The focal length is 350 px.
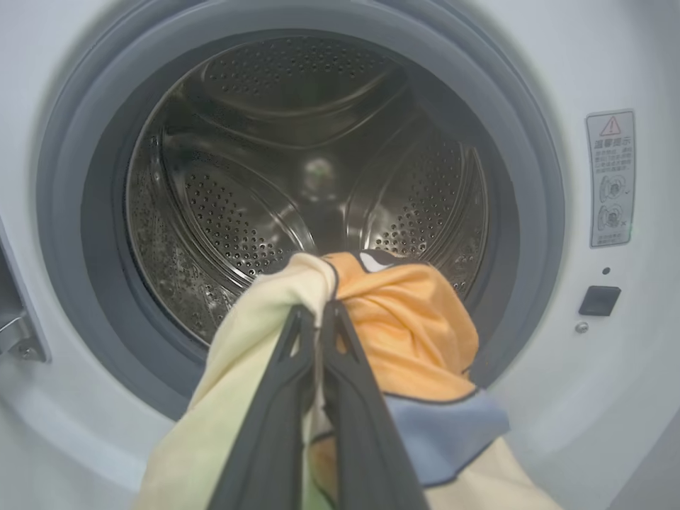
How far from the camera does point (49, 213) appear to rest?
0.617 ft

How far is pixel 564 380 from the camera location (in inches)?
10.05

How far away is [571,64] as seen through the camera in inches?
6.62

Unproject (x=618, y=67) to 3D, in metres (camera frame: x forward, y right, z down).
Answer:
(0.167, 0.138, -0.093)

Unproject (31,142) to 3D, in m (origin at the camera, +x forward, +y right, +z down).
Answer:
(0.171, -0.165, -0.060)

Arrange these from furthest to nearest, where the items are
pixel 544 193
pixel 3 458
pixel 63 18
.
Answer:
1. pixel 3 458
2. pixel 544 193
3. pixel 63 18

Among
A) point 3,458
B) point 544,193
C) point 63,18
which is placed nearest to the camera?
point 63,18

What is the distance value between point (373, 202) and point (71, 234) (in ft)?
1.34

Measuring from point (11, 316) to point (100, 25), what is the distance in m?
0.19

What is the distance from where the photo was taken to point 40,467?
254mm

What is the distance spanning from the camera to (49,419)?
0.25 meters

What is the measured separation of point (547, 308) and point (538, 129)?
11.8 cm

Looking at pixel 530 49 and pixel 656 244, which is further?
pixel 656 244

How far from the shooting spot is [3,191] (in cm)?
18.1

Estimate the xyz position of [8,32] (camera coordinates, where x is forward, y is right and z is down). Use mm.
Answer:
(149, -160, -108)

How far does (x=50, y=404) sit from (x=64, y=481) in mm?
70

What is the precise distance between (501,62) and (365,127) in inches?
12.97

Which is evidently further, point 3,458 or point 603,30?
point 3,458

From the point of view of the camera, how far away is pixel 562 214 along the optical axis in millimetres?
204

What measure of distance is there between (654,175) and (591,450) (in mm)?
209

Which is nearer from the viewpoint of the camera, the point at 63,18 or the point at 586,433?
the point at 63,18

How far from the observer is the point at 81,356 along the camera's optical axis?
0.766 ft

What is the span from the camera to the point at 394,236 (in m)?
0.56
